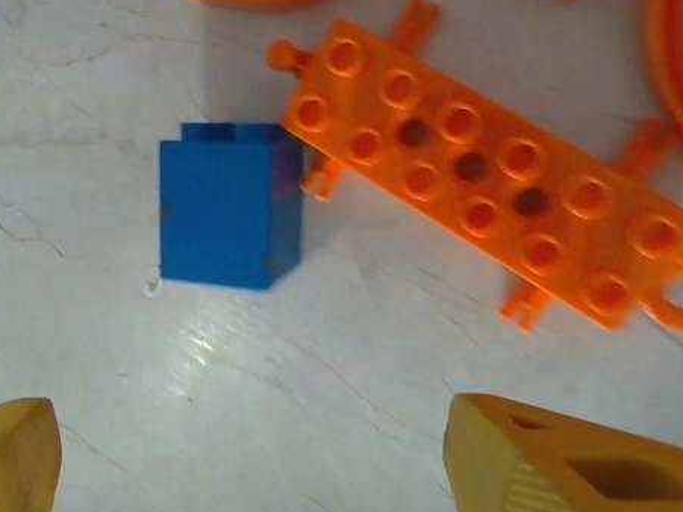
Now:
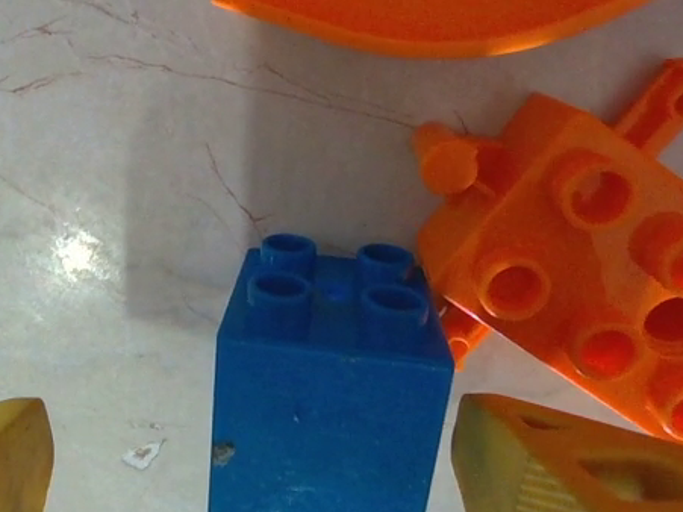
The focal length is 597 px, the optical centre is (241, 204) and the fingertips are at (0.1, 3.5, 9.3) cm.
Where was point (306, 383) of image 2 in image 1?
[202, 164]
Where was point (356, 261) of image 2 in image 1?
[251, 125]
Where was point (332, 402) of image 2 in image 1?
[215, 174]
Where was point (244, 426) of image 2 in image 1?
[175, 195]
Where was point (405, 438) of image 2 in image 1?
[251, 192]
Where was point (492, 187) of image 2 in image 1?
[304, 65]
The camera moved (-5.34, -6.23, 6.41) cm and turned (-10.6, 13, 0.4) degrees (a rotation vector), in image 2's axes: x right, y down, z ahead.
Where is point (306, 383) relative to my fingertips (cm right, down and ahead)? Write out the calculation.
Same point in image 1: (202, 164)
Lens distortion: small
Corrected for the turn = (202, 164) rotated by (10.6, -13, -0.4) degrees = (57, 46)
Disparity in y = 46 - 383 = -337 px
Pixels from centre = 46 - 204 = -158 px
Depth = (focal length · move down - pixels from centre · move ahead) / disparity = (597 · (-6.23) - (-158) · 6.41) / (-337) = (-3719.31 - (-1012.78)) / (-337) = -2706.53 / (-337) = 8.0 cm
Right of the camera = (x - centre x) · depth / focal length = (306 - 241) · 8.0 / 597 = 0.9 cm
Down from the camera = (y - centre y) · depth / focal length = (383 - 204) · 8.0 / 597 = 2.4 cm
From the fingertips = (right, down, depth) - fingertips = (0.9, 2.4, 8.0) - (0.1, 3.5, 9.3) = (0.8, -1.1, -1.3) cm
Between the fingers? maybe
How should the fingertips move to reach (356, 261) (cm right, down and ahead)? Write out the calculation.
Same point in image 1: (251, 125)
Lens distortion: small
Corrected for the turn = (251, 125) rotated by (10.6, -13, -0.4) degrees = (110, 5)
Disparity in y = 5 - 261 = -256 px
Pixels from centre = 5 - 204 = -199 px
Depth = (focal length · move down - pixels from centre · move ahead) / disparity = (597 · (-6.23) - (-199) · 6.41) / (-256) = (-3719.31 - (-1275.59)) / (-256) = -2443.72 / (-256) = 9.5 cm
Right of the camera = (x - centre x) · depth / focal length = (356 - 241) · 9.5 / 597 = 1.8 cm
Down from the camera = (y - centre y) · depth / focal length = (261 - 204) · 9.5 / 597 = 0.9 cm
From the fingertips = (right, down, depth) - fingertips = (1.8, 0.9, 9.5) - (0.1, 3.5, 9.3) = (1.7, -2.6, 0.2) cm
Between the fingers? no
